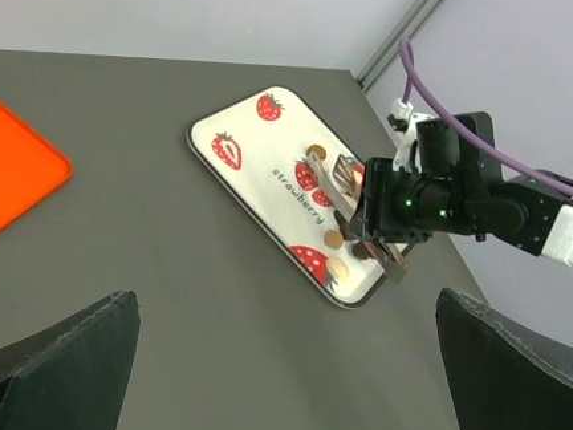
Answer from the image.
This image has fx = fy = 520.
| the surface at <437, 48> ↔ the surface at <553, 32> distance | 21.3 cm |
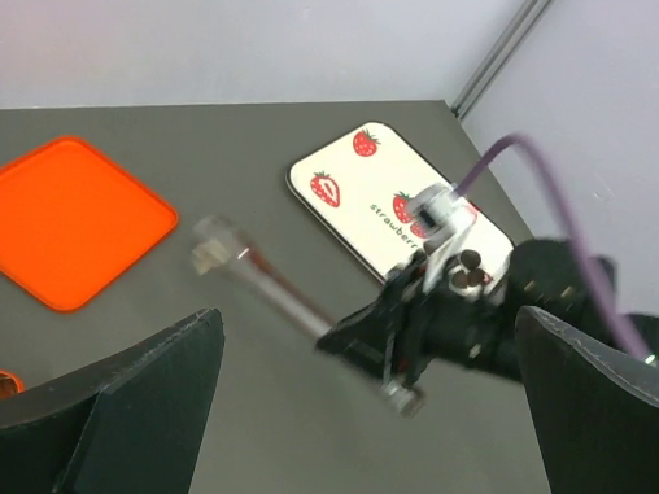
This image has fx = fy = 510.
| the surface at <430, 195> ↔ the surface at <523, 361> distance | 24.7 cm |
